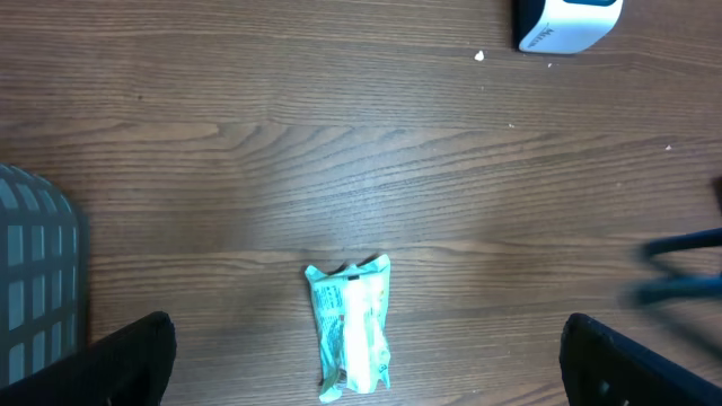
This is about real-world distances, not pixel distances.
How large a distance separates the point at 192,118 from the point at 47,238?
0.153 metres

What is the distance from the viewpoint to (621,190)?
0.435 m

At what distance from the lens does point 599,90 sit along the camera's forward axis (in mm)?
435

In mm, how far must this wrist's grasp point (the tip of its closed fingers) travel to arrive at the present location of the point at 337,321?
251

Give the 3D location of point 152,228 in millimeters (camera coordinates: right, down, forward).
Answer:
(-193, 22, 334)

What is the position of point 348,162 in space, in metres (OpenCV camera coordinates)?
(-0.015, -0.042, 0.372)

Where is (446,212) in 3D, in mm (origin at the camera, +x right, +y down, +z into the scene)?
(88, 9, 391)

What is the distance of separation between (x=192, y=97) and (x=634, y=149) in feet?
1.650

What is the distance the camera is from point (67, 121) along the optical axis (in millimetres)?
324

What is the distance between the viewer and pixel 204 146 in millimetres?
346

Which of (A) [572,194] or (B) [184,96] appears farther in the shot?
(A) [572,194]

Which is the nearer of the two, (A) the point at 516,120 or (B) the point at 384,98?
(B) the point at 384,98

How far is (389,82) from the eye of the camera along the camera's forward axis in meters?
0.385

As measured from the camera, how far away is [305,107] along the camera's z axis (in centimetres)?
36.6

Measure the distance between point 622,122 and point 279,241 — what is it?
42.7 centimetres

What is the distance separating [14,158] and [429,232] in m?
0.386

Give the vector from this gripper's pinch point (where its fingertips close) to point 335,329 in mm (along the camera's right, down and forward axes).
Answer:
(-24, 82, 241)

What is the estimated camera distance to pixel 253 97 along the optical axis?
35.7cm

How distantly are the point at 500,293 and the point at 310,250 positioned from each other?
0.693 ft

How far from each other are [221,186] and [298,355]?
17.9cm

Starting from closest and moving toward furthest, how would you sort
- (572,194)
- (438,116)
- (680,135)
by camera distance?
(438,116), (572,194), (680,135)

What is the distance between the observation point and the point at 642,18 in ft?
1.484

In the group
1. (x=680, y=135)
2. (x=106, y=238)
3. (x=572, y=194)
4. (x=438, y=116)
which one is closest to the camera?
(x=106, y=238)

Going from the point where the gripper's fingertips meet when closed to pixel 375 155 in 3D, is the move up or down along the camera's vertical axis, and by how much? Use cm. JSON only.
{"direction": "up", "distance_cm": 8.4}

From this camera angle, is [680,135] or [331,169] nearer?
[331,169]

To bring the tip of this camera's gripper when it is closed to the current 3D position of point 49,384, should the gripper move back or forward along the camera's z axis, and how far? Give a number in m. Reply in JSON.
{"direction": "back", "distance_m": 0.034}

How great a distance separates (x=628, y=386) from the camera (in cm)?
6.8
